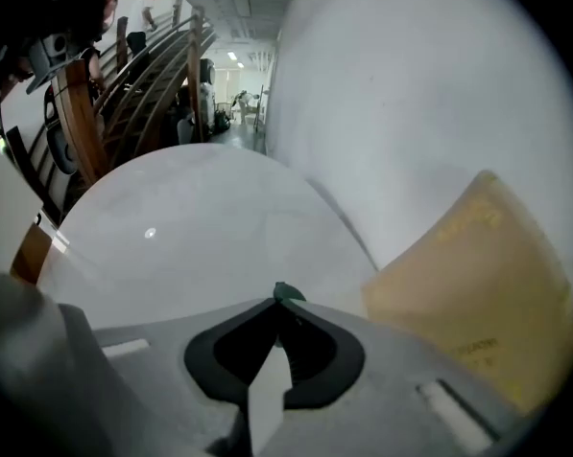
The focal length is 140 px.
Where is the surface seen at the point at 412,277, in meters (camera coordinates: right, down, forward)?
(0.100, 0.039, 0.092)

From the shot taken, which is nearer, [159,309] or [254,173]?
[159,309]

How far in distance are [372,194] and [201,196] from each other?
0.288 metres

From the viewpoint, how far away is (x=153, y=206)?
0.208 meters

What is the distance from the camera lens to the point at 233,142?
2659mm

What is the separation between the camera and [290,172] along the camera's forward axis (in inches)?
14.22

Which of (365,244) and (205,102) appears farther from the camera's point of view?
(205,102)

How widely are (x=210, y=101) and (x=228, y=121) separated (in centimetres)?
97.4

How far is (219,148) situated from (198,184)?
23.1 centimetres

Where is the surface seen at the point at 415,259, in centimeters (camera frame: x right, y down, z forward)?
(10.0, 2.4, 9.1)

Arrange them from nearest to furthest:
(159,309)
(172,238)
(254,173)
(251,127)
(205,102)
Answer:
(159,309)
(172,238)
(254,173)
(205,102)
(251,127)

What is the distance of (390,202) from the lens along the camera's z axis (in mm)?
155

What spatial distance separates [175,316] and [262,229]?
0.532 feet

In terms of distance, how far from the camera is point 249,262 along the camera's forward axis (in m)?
0.180

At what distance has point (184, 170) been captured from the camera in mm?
300

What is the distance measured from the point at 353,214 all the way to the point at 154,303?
30.5 centimetres

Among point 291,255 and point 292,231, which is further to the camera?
point 292,231

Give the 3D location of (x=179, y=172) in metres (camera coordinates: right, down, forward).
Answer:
(-0.257, -0.136, 0.289)

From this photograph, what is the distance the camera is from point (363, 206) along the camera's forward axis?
204 millimetres

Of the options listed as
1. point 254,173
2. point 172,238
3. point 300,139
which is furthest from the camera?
point 300,139

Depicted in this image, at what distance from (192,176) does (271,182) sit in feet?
0.601

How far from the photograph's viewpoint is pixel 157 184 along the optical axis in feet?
0.822

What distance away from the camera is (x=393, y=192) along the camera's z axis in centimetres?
14.9
